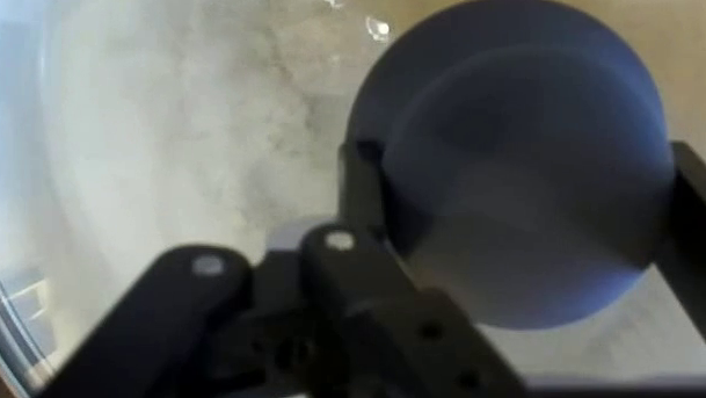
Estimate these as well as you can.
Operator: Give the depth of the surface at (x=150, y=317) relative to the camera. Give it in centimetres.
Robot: 10.7 centimetres.
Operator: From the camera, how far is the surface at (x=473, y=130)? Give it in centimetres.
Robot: 14.9 centimetres.
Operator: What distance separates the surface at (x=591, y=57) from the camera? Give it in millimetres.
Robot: 148 millimetres.
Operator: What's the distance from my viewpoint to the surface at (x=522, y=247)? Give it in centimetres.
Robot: 15.2 centimetres.
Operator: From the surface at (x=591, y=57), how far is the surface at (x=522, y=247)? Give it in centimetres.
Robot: 3.6 centimetres.
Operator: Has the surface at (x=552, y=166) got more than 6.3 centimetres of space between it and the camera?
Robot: Yep.
